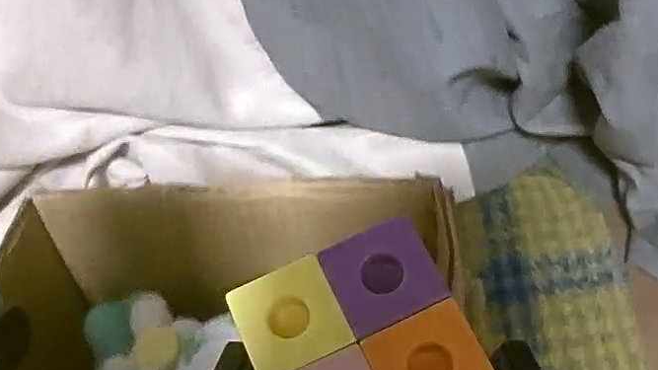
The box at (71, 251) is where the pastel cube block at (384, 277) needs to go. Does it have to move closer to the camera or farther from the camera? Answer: Farther.
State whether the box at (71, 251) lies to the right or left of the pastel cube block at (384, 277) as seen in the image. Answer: Left.
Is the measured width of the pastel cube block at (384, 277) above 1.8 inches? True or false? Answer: False.
